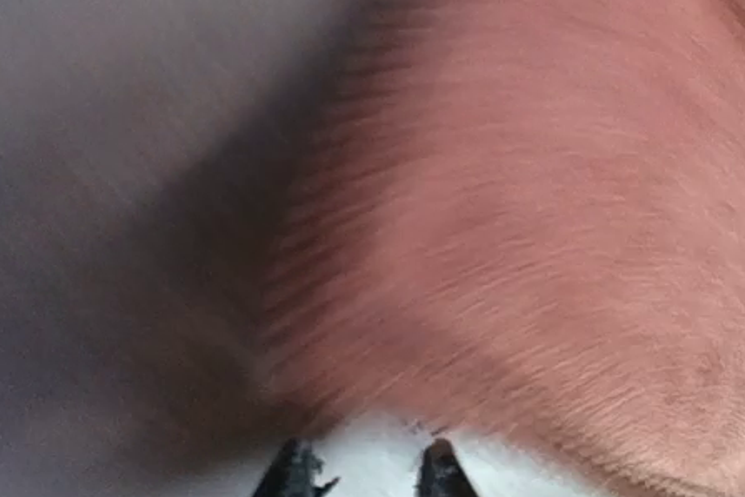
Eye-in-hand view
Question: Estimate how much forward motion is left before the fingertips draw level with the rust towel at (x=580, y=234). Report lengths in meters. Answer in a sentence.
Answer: Looking down the gripper's axis, the fingertips are behind the rust towel at (x=580, y=234) by 0.048 m.

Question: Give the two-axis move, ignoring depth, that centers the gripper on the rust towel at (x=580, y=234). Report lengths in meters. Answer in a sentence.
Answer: To point right at the rust towel at (x=580, y=234), I need to shift 0.052 m to the right and 0.021 m up.

